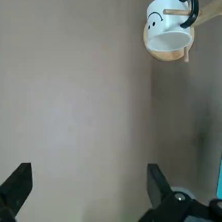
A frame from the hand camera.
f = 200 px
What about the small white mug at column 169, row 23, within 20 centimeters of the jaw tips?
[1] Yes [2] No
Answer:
2
